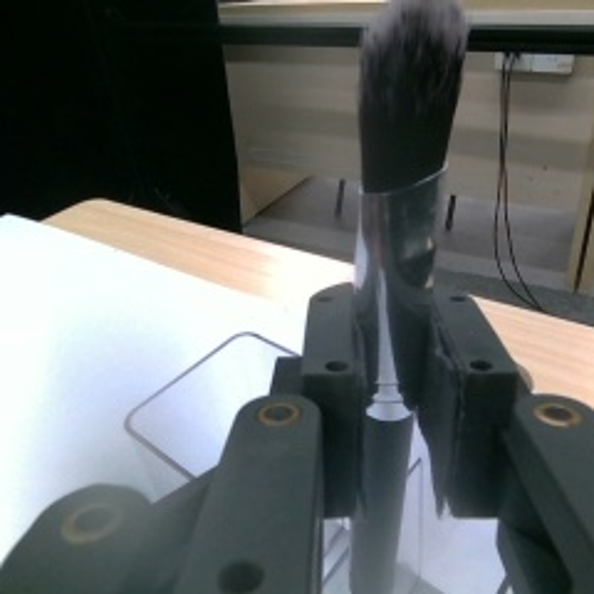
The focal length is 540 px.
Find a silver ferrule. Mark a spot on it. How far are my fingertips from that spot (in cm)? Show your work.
Where the fingertips would meet: pixel (382, 327), depth ~ 11.2 cm
Silver ferrule: pixel (397, 214), depth ~ 8.0 cm
Forward = object depth - fingertip depth = 8.0 - 11.2 = -3.2 cm
Right of the fingertips ~ 0.0 cm
Down from the fingertips ~ -1.9 cm
Total distance = sqrt(forward**2 + right**2 + down**2) = sqrt((-3.2)**2 + 0.0**2 + (-1.9)**2) = 3.7 cm
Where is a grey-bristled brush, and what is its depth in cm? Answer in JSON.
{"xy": [417, 80], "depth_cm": 7.0}
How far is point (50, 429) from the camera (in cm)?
32.1
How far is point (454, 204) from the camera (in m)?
1.971
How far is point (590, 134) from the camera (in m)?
1.248
